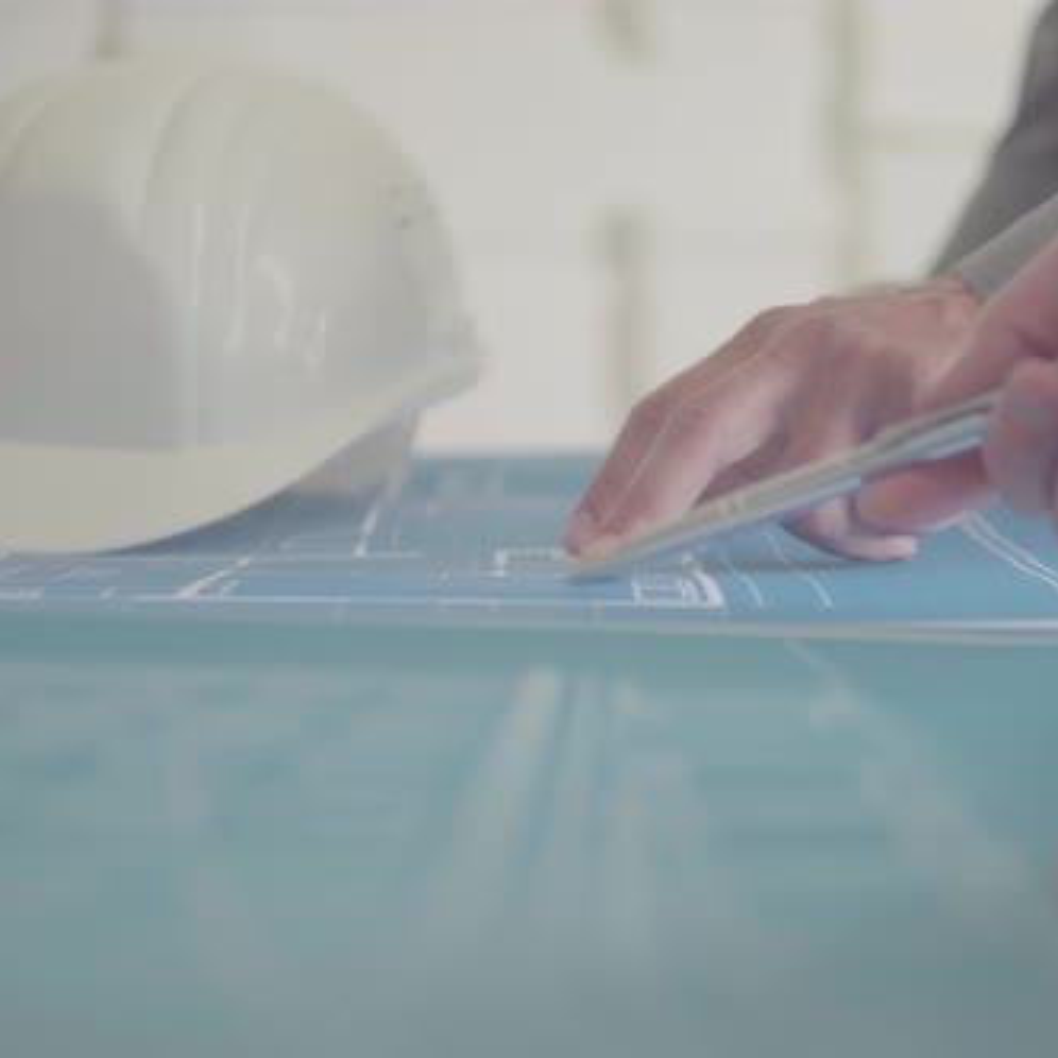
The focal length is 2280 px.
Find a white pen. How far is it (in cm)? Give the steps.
Location: (801, 485)
Edges: (572, 575), (992, 409)
Apparent size = √((992 - 572)² + (575 - 409)²) = 452 px
Physical size ≈ 11.9 cm
Distance from the camera = focal length × physical size / apparent size = 2280 × 11.9 / 452 = 60.0 cm
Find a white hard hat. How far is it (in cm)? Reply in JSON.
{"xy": [151, 313], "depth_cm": 80.7}
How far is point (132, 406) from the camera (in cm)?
80.9
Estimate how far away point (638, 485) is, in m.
0.701
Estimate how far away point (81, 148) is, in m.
0.830
